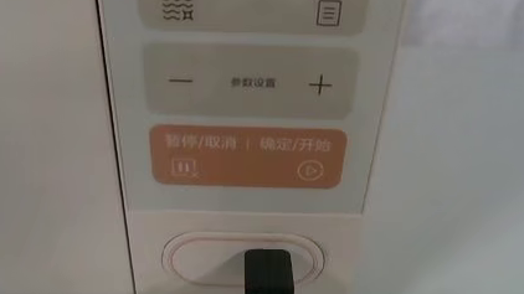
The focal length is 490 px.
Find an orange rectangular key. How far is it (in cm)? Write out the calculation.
Pixel: (250, 155)
Edges: (150, 154), (343, 159)
Size in pixels = sqrt((343 - 150)**2 + (159 - 154)**2) = 193 px
Actual size ~ 5.9 cm
Distance = focal length * actual size / size in pixels = 490 * 5.9 / 193 = 15.0 cm
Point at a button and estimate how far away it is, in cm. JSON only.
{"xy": [200, 259], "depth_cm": 17.3}
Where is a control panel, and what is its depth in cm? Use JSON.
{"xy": [250, 16], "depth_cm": 12.6}
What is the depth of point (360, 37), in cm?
12.8
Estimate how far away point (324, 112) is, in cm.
14.0
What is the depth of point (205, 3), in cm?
12.4
